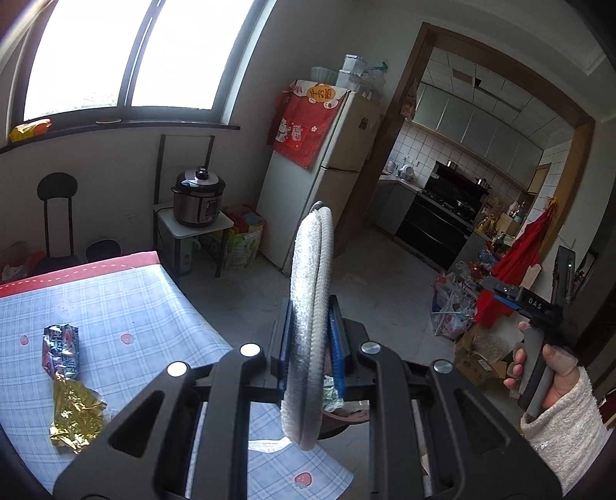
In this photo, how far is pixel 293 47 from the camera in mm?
1231

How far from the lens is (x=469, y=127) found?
2.35m

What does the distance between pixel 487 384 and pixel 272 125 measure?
275.2 cm

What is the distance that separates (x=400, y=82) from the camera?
1375 mm

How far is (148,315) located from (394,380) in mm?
476

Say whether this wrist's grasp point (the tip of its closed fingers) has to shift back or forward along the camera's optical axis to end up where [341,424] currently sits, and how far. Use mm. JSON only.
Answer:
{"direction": "forward", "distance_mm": 248}

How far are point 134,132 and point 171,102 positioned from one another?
34.8 centimetres

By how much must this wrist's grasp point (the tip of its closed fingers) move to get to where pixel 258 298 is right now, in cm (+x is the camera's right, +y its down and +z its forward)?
(-33.1, 30.5, 138.9)

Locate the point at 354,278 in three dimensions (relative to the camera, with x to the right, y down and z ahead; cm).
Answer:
(41.1, 28.7, 210.5)

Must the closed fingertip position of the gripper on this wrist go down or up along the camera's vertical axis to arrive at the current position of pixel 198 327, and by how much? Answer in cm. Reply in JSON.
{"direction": "down", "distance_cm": 11.5}

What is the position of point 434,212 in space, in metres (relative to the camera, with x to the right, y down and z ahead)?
(1.641, -0.444, 2.786)

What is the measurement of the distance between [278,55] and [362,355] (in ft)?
5.80

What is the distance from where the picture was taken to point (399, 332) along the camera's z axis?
168.7 cm

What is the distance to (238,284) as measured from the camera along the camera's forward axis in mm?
1559

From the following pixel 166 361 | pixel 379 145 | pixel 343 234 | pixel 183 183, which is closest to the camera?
pixel 166 361

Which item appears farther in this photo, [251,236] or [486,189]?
[486,189]

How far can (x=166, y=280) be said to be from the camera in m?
0.46

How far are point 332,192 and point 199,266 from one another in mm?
1063

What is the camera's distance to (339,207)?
180.1 cm

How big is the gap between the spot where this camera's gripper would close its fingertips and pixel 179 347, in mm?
348

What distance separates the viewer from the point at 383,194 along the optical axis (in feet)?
9.85

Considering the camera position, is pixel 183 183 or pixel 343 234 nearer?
pixel 183 183

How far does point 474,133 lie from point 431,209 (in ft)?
4.25

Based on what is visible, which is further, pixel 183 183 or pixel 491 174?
pixel 491 174

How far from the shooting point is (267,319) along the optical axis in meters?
1.40

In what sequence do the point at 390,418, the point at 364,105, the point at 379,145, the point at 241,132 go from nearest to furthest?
the point at 390,418, the point at 364,105, the point at 241,132, the point at 379,145

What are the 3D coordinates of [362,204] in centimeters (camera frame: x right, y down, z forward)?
(47.8, -37.4, 206.0)
